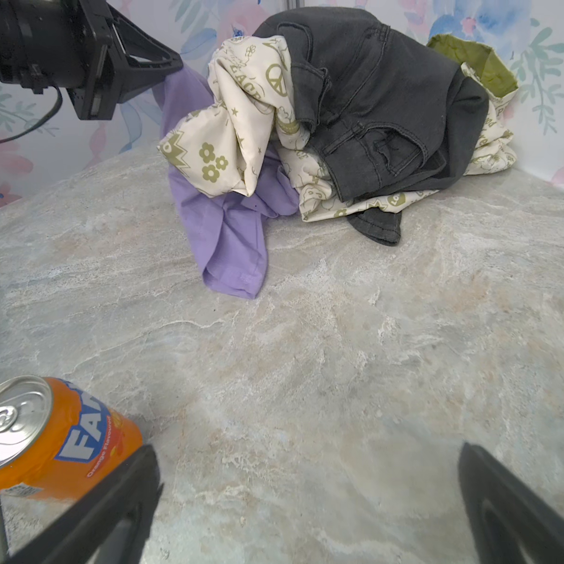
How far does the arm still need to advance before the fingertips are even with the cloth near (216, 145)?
Approx. 0.311 m
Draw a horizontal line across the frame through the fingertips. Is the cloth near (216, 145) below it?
No
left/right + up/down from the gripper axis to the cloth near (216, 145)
Left 0.101 m, up 0.055 m
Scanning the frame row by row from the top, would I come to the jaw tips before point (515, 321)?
No
